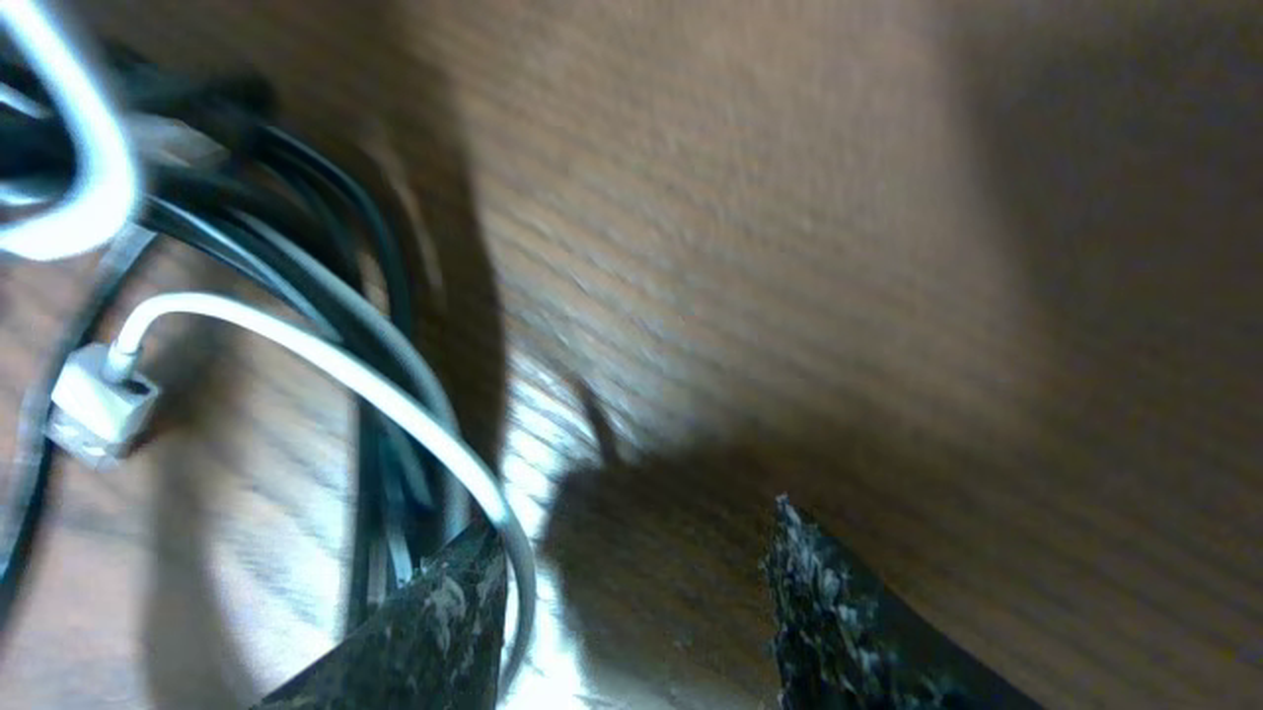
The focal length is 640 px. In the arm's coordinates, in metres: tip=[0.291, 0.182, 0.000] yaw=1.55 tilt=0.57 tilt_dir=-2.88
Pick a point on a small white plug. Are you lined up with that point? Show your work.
Small white plug: pixel (103, 407)
Going straight down, the gripper lands at: (635, 572)
Error right in the image ≈ -0.104 m
Error up in the image ≈ 0.028 m
Image right, in the arm's axes = (cos(yaw), sin(yaw)) = (cos(1.55), sin(1.55)) = (0.021, 1.000)
Image up, in the arm's axes = (-sin(yaw), cos(yaw)) = (-1.000, 0.021)
Move = error right × image right + error up × image up = -0.104 × (0.021, 1.000) + 0.028 × (-1.000, 0.021) = (-0.030, -0.103) m
Goal = tip + move = (0.291, 0.182) + (-0.030, -0.103) = (0.261, 0.079) m
Length of the move = √((-0.030)² + (-0.103)²) = 0.107 m
Lined up (within 0.02 m)? 0.107 ≥ 0.02, so no
